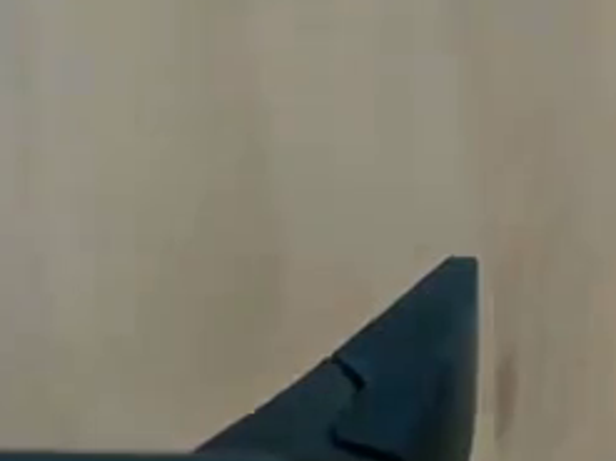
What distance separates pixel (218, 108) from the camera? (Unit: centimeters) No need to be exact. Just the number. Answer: 19
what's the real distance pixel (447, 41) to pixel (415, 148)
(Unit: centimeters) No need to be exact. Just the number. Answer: 3
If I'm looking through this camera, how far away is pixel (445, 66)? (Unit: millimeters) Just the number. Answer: 190
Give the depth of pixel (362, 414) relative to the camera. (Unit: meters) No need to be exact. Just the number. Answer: 0.07
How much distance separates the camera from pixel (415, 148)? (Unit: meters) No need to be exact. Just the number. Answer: 0.19
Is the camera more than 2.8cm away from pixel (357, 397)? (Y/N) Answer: Y
